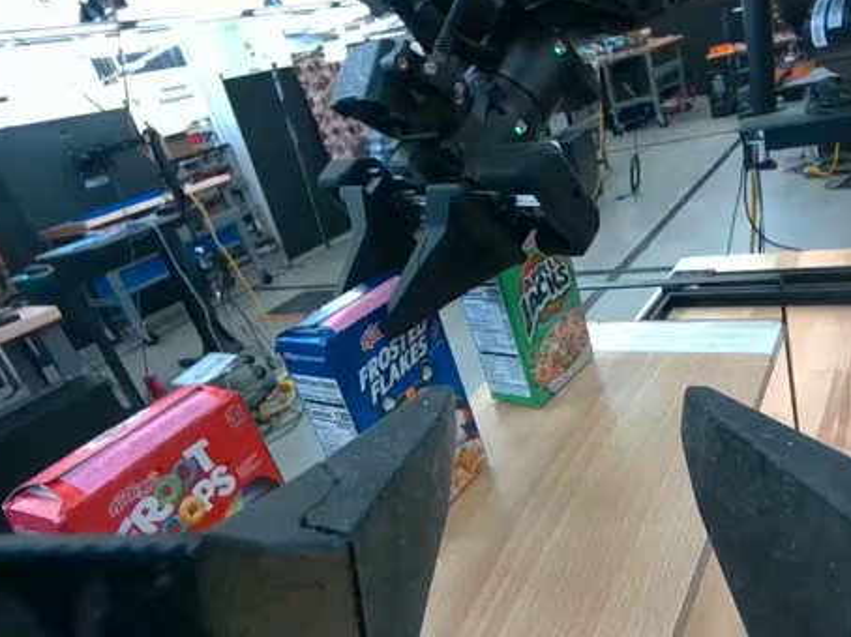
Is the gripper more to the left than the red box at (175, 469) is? no
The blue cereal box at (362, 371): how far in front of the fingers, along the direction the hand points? 16.2 centimetres
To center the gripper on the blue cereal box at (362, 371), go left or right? left
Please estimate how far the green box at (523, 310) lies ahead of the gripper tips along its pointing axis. 26.7 centimetres
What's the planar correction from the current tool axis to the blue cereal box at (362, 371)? 8.2 centimetres left, then 7.2 centimetres down
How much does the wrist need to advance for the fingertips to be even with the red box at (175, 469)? 8.9 centimetres
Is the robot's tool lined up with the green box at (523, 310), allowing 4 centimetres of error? no
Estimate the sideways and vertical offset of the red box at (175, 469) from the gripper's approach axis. 13.4 centimetres left, then 7.5 centimetres down
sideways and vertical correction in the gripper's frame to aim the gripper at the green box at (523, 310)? 0.6 centimetres left, then 7.9 centimetres down
